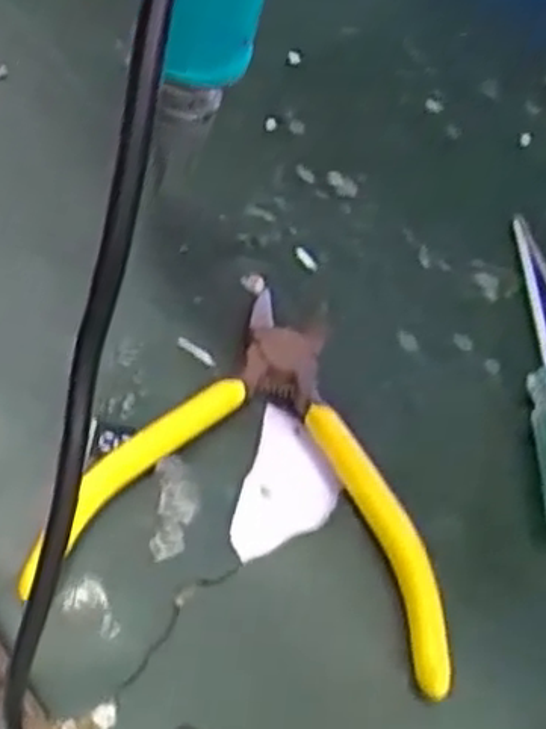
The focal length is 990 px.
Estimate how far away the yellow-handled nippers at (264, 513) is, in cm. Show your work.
Edge pixels: (78, 494), (450, 647)
Real size ≈ 11.0 cm
Apparent size = √((450 - 78)² + (647 - 494)²) = 402 px
Depth = focal length × real size / apparent size = 990 × 11.0 / 402 = 27.1 cm
